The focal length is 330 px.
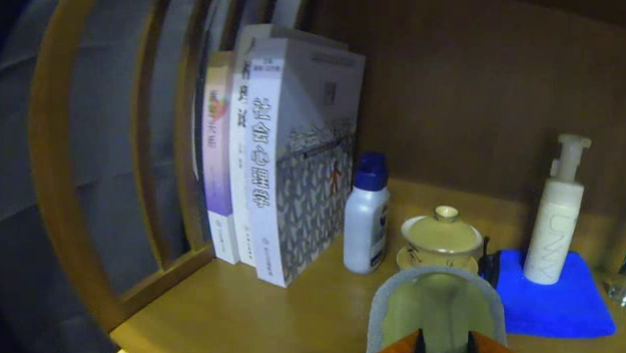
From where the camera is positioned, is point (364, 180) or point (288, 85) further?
point (364, 180)

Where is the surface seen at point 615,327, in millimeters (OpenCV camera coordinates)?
(274, 174, 181)

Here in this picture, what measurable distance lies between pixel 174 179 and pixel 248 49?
14.7 cm

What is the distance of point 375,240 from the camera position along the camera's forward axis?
317 mm

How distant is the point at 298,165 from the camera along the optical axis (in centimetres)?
30.2

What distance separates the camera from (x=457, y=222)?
0.301 metres

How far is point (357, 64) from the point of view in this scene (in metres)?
0.347

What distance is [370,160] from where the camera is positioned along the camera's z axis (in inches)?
11.85

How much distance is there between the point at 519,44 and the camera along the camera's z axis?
11.49 inches

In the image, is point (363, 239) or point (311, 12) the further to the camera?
point (311, 12)

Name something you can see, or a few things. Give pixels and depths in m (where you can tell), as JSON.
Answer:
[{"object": "clear glass cup", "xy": [437, 324]}, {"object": "pump bottle", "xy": [555, 214], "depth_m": 0.247}, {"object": "countertop", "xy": [246, 334], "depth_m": 0.242}]

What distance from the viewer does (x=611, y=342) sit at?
164 mm

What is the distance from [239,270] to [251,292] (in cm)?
4.2

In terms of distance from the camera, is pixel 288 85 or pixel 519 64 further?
pixel 519 64

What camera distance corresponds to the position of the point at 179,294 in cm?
28.9

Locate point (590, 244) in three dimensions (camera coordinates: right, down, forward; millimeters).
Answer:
(345, 100, 299)

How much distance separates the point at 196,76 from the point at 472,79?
11.61 inches

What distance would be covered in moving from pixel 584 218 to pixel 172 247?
1.557 ft
